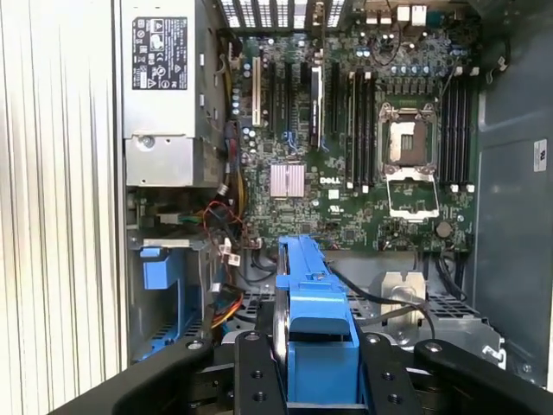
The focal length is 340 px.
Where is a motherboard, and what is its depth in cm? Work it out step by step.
Location: (356, 118)
Edges: (354, 22), (354, 249)
Apparent size = 249 − 22 = 227 px
True size ≈ 29.6 cm
Distance from the camera = focal length × true size ÷ apparent size = 340 × 29.6 ÷ 227 = 44.3 cm
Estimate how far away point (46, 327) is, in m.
0.51
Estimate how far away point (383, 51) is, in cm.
44.1
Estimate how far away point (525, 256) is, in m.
0.35
